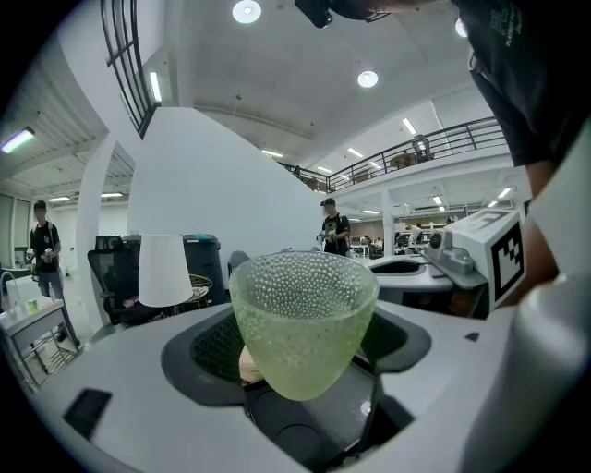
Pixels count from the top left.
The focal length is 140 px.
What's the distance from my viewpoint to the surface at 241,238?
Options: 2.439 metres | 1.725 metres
2.439 metres
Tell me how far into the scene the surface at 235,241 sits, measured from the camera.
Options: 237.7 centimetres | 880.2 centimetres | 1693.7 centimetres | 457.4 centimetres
237.7 centimetres
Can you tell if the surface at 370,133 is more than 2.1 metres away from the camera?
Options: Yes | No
Yes
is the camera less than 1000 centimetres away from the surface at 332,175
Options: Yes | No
Yes
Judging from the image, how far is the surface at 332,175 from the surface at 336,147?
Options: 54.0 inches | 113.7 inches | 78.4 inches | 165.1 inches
54.0 inches
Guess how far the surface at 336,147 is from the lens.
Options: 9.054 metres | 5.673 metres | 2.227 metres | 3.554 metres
5.673 metres
